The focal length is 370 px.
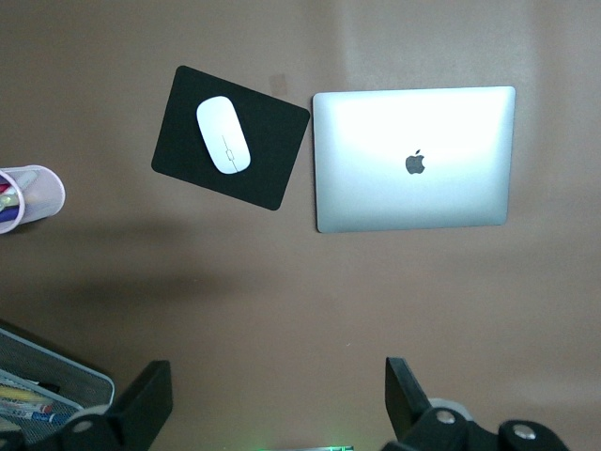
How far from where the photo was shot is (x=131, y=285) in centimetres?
59.3

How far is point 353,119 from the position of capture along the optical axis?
1.769ft

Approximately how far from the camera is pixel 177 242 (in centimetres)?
58.0

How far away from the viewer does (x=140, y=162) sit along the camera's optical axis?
0.552m

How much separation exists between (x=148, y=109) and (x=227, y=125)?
4.87 inches

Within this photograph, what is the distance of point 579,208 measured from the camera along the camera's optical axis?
58.0 cm

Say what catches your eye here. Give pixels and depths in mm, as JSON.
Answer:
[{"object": "white mouse", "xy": [224, 149], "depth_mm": 530}, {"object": "laptop", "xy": [413, 160], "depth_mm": 554}, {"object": "pink pen cup", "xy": [28, 196], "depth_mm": 502}]

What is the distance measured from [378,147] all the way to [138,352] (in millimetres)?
522

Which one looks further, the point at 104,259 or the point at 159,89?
the point at 104,259

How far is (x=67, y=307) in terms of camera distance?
1.965ft

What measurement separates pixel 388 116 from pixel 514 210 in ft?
0.837

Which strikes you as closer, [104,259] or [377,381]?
[104,259]

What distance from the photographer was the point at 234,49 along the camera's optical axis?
52.2 centimetres

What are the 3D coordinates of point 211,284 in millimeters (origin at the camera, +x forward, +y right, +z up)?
(595, -150, -89)

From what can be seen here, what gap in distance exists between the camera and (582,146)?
559 mm

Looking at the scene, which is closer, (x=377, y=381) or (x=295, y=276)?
(x=295, y=276)

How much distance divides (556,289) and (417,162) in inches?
12.97

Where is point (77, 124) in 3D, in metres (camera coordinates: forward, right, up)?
(0.539, -0.338, 0.157)
